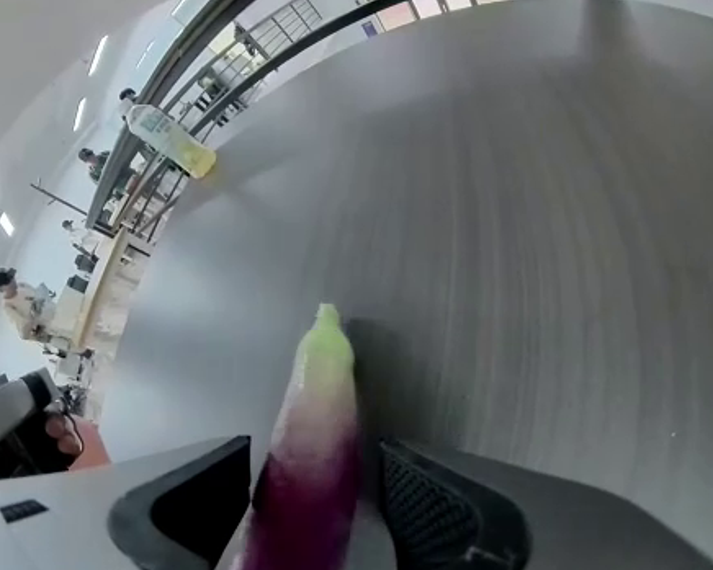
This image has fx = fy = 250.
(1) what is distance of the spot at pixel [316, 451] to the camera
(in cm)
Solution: 7.8 cm.
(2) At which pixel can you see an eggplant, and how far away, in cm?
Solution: [306, 449], 7.7 cm
